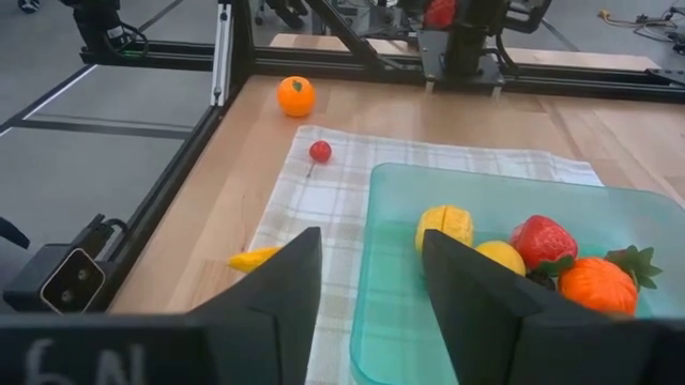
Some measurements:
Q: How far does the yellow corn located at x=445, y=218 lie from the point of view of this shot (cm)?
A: I'd estimate 29.6 cm.
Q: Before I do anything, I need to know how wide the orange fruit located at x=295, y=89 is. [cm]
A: Maybe 5.1 cm.
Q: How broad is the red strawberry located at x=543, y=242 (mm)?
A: About 41 mm.
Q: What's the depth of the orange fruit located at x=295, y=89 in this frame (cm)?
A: I'd say 45.9 cm.
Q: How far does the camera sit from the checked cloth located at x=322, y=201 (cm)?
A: Approximately 36.8 cm.
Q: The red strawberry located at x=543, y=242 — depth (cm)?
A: Maybe 27.6 cm.
